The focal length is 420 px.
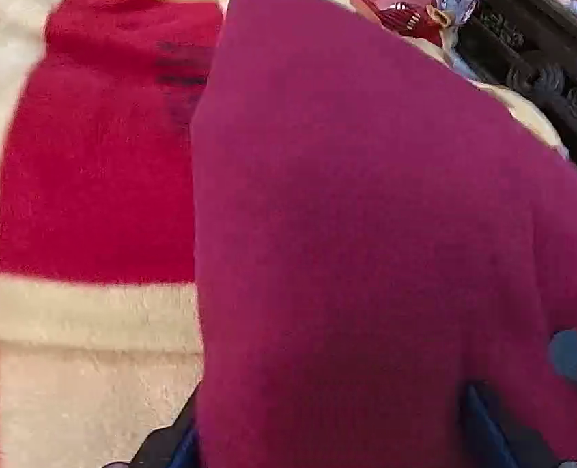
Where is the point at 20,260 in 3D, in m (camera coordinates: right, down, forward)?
(-0.083, 0.006, 0.111)

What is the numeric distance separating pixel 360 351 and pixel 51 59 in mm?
185

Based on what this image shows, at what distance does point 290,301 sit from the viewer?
3.96 inches

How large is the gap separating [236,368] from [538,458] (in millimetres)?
72

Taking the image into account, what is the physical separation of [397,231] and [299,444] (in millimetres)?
62

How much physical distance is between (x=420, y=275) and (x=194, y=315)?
0.224ft

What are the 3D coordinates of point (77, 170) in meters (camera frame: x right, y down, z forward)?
(-0.074, -0.023, 0.134)

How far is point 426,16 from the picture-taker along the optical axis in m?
0.688

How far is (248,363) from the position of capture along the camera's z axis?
0.094m

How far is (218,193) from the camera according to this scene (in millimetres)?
116

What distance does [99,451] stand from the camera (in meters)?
0.097

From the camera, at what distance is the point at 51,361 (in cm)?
10.3

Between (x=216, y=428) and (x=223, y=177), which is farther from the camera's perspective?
(x=223, y=177)

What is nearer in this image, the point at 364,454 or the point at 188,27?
the point at 364,454

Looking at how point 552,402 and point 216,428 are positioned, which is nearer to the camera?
point 216,428

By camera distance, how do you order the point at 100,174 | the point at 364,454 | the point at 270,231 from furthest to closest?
the point at 100,174, the point at 270,231, the point at 364,454

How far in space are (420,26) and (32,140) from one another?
0.708 metres

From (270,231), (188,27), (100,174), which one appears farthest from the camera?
(188,27)

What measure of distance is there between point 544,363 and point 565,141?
95.8 centimetres

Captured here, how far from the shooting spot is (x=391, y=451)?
8.9 centimetres

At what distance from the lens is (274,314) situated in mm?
99

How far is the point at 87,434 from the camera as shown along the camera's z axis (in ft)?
0.321

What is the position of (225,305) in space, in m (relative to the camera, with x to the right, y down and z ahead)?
(-0.016, 0.018, 0.104)
